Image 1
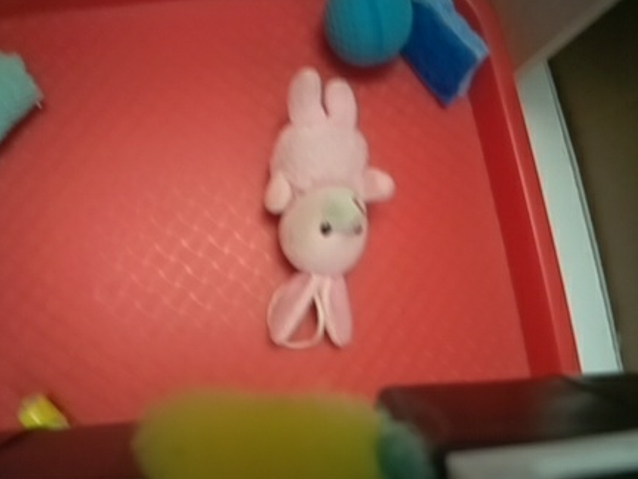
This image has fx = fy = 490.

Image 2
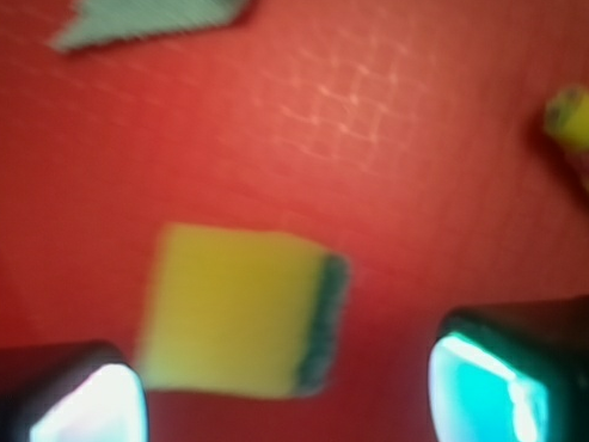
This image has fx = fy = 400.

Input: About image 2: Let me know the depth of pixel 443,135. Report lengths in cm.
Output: around 11.8 centimeters
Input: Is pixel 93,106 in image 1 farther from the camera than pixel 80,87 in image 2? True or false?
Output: true
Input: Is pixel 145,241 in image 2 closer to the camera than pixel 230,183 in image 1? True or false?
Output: true
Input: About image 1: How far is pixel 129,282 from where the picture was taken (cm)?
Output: around 22.3 centimeters
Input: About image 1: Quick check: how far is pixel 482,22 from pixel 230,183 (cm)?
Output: around 15.9 centimeters
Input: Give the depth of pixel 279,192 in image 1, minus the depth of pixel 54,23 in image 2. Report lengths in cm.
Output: 10.2 centimeters
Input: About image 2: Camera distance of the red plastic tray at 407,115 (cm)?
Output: around 11.9 centimeters
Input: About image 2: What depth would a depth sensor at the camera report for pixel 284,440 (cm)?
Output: around 12.2 centimeters
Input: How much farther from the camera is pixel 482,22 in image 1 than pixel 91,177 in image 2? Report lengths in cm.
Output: 14.1 centimeters
